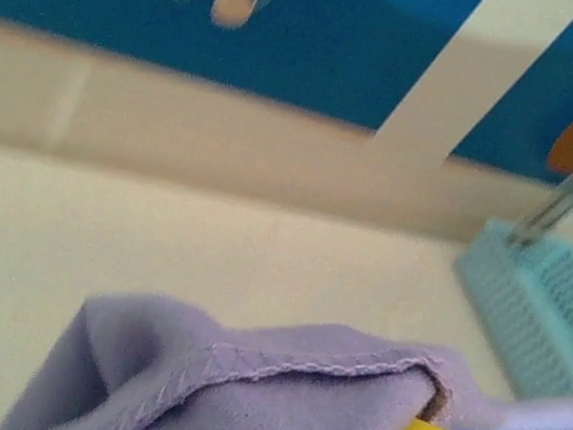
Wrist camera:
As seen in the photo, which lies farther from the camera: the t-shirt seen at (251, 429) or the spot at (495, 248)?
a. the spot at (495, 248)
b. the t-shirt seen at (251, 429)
a

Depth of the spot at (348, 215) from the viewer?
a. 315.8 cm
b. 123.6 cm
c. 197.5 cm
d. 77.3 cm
d

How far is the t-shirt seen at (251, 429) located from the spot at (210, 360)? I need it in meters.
0.011 m.

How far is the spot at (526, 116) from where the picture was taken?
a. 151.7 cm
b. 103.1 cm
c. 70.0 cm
c

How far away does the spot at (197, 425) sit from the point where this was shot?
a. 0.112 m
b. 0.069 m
b

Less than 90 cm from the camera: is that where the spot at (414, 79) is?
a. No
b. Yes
b

